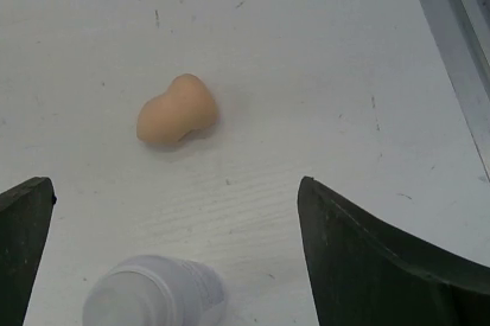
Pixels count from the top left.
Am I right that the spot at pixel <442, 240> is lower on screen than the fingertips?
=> yes
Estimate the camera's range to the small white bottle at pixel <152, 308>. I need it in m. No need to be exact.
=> 0.15 m
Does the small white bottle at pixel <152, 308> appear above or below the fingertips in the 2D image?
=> below
